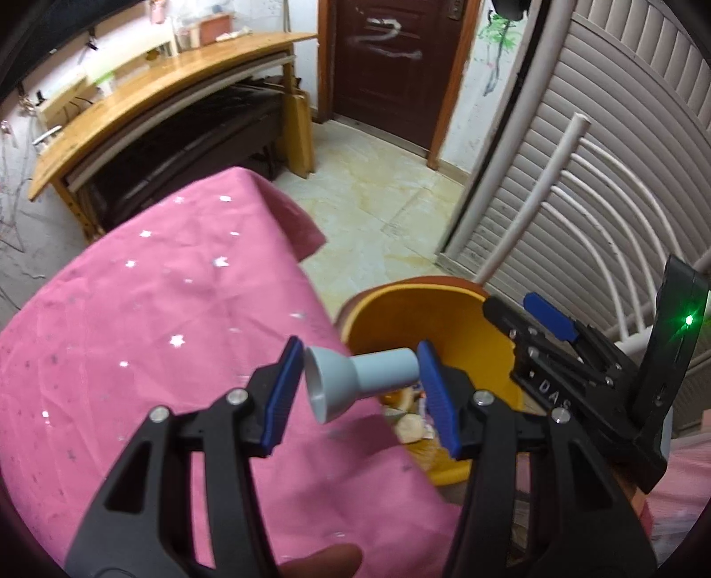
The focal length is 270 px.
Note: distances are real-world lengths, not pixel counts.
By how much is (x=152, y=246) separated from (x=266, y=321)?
5.47 inches

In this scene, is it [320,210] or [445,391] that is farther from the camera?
[320,210]

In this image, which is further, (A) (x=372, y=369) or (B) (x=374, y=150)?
(B) (x=374, y=150)

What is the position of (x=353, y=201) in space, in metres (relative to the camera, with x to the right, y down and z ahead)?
(-0.031, -0.381, 1.278)

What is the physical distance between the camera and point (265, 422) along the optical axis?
0.068m

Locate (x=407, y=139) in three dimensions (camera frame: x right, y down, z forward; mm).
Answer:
(286, -854, 1486)

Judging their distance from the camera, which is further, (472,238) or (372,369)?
(472,238)

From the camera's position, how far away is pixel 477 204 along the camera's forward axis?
2.537 ft

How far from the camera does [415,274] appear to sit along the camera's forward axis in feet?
3.587

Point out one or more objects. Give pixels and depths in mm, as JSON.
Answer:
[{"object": "funnel", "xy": [355, 378], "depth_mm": 101}, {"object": "bin", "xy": [444, 320], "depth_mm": 366}]

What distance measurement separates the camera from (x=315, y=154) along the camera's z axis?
4.769 feet

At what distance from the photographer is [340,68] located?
132.3cm

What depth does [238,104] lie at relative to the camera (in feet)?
2.819

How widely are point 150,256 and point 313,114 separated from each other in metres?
1.848

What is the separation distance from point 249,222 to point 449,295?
24.4cm

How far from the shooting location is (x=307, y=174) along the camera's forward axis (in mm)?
1332

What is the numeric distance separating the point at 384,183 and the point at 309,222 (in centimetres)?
107.5

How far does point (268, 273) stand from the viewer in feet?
0.617
